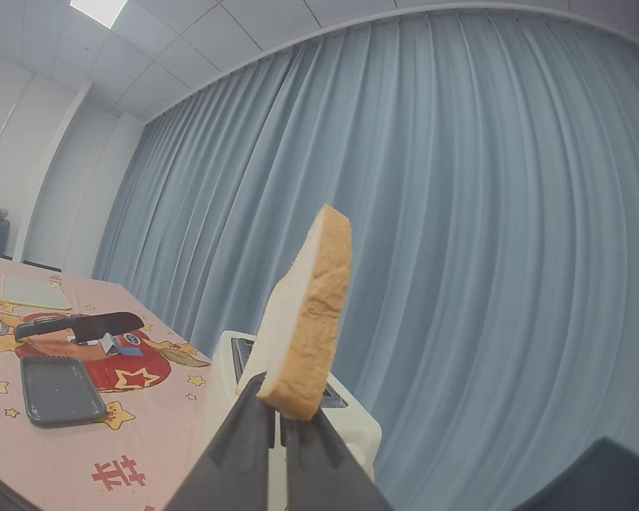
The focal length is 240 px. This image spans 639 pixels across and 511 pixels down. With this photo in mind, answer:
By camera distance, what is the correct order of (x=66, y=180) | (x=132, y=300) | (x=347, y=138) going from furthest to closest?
(x=66, y=180) → (x=347, y=138) → (x=132, y=300)

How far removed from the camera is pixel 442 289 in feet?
2.508

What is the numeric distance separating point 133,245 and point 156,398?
2.402 metres

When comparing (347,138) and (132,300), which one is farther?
(347,138)

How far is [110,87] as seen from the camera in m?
2.050

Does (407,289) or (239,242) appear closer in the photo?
(407,289)

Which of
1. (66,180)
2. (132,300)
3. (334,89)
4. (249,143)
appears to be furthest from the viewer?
(66,180)

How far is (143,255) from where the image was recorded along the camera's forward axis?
1797mm

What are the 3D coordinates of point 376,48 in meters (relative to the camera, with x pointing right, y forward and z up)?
(0.392, 1.146, 1.230)

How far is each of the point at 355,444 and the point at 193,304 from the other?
1.374m

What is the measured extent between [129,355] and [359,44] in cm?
188.8

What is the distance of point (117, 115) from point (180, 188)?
2.866m

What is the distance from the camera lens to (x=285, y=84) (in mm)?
1396

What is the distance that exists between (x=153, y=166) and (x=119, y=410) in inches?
114.25

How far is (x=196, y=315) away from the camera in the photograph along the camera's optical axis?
1.229 m

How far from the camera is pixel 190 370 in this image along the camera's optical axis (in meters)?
0.418

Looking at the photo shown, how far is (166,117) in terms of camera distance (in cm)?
256.1

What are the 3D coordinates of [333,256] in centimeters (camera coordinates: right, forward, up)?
(0.4, 7.4, 0.0)

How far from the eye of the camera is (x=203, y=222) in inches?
54.97

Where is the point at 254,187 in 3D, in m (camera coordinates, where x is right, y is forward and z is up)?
(-0.361, 1.274, 0.386)

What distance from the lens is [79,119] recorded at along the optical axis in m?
2.100

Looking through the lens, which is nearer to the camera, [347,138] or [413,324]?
[413,324]

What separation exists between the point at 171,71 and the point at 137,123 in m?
1.647
